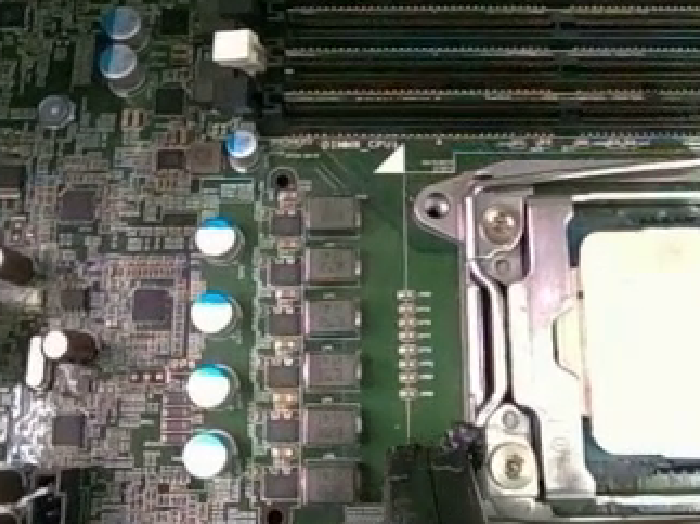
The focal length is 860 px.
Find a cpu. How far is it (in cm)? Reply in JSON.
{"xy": [685, 338], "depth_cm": 16.8}
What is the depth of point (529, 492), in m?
0.162
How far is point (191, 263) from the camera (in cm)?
17.9
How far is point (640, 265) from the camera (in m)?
0.172
